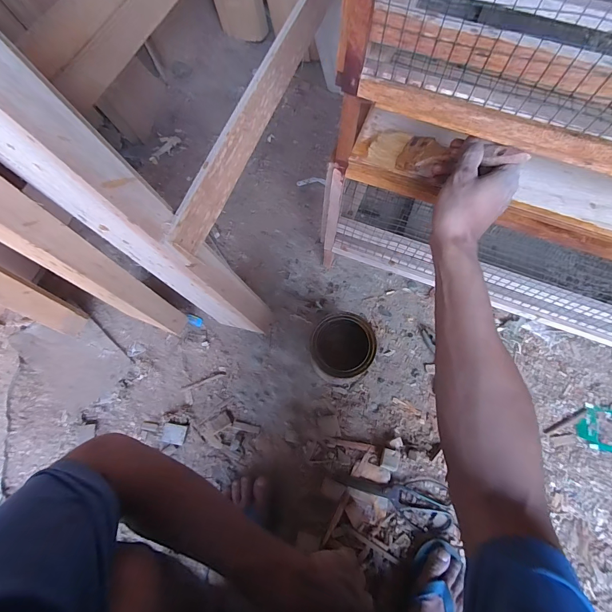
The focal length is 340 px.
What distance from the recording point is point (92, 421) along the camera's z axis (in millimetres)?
651

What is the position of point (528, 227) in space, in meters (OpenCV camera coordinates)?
(0.274, -0.096, 0.422)

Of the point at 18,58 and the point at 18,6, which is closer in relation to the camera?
the point at 18,58

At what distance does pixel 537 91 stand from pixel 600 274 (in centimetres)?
61.0

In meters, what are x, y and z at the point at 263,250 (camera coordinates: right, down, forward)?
(-0.094, -0.125, 0.770)

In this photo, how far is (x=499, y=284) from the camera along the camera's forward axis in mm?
559

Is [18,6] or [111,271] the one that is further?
[18,6]

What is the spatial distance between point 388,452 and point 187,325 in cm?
46.0

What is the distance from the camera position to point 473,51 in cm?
28.1

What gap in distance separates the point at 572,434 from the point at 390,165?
23.42 inches

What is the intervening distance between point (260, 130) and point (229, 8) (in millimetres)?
686

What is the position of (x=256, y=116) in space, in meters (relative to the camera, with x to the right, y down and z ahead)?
(-0.072, -0.277, 0.500)

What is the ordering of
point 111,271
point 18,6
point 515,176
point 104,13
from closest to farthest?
point 515,176 → point 111,271 → point 104,13 → point 18,6

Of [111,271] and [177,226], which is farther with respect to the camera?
[111,271]

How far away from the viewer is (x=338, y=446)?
25.07 inches

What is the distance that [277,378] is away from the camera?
0.682 meters

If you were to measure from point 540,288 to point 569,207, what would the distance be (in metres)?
0.151

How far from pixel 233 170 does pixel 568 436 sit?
2.418 feet

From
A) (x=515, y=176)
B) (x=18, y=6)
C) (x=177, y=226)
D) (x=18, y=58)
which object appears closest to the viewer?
(x=18, y=58)

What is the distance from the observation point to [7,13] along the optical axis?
616 mm

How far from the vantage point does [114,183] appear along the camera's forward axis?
13.62 inches

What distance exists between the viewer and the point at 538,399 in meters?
0.647

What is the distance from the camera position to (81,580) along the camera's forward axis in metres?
0.207
